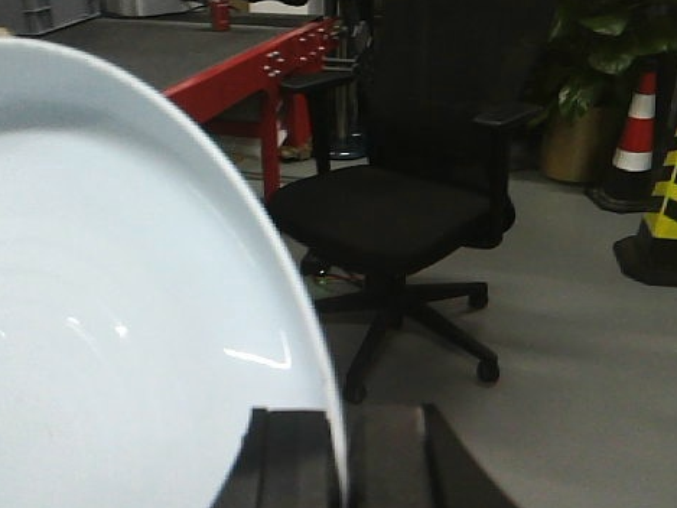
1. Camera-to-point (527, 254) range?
248 cm.
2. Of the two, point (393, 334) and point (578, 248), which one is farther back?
Point (578, 248).
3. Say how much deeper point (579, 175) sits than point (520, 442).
135 cm.
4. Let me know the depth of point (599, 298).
220 cm.
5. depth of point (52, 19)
211 cm.
